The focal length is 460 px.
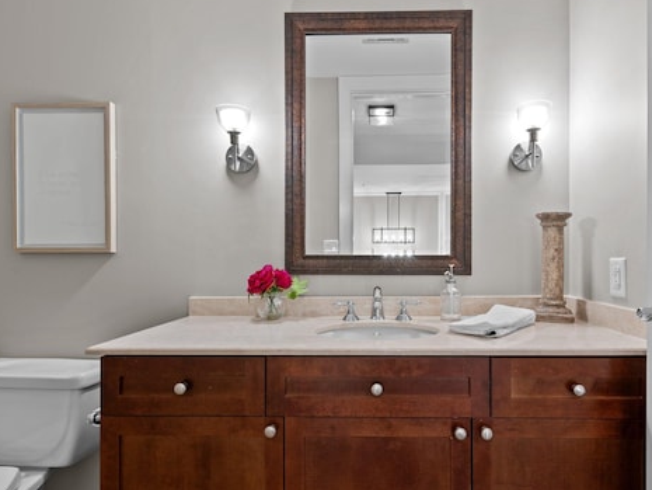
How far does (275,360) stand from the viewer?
49.1 inches

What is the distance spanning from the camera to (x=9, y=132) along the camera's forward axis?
78.5 inches

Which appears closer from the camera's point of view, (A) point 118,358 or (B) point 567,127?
(A) point 118,358

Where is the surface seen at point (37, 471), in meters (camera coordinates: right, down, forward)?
(-0.99, 0.78, 1.70)

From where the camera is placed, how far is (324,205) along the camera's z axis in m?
1.85

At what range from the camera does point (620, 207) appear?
136cm

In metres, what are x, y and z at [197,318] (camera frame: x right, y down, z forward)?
(-0.49, 0.28, 1.85)

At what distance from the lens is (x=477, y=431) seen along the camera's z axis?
117 cm

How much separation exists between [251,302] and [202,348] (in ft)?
1.94

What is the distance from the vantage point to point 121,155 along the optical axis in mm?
1945

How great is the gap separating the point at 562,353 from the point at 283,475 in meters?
0.80

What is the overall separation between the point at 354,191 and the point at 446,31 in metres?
0.72

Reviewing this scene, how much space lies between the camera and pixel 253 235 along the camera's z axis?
189 cm

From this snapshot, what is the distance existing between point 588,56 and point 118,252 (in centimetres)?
191

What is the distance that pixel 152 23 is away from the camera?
76.3 inches

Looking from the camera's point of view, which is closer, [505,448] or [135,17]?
[505,448]

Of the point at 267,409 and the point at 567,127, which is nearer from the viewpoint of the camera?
the point at 267,409

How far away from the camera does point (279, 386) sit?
1.24 meters

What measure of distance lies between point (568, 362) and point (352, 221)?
3.11 ft

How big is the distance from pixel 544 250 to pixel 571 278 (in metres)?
0.21

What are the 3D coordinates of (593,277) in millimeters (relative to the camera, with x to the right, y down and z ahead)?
(933, 112, 1532)
